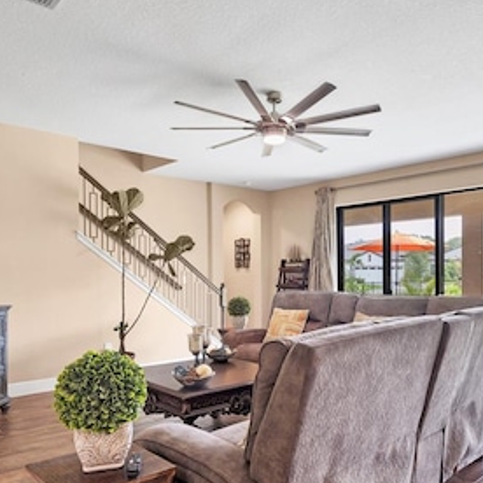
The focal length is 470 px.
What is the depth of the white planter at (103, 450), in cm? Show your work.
Edge pixels: (74, 447), (133, 439)
Real size ≈ 19.3 cm
Size in pixels = sqrt((133 - 74)^2 + (447 - 439)^2) = 60 px
Distance from the camera = focal length * real size / size in pixels = 470 * 19.3 / 60 = 151.2 cm
